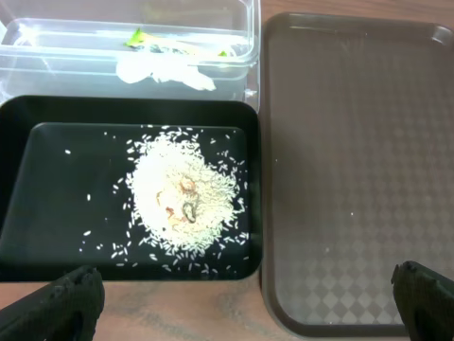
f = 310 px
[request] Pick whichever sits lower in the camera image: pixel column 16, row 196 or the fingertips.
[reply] The fingertips
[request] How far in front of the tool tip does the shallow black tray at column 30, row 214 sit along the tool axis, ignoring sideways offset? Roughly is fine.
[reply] 19 centimetres
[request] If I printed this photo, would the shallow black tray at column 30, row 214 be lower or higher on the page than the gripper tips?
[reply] Higher
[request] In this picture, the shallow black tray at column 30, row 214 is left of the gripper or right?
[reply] Left
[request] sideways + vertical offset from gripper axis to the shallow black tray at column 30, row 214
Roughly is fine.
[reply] Left by 22 centimetres / down by 11 centimetres
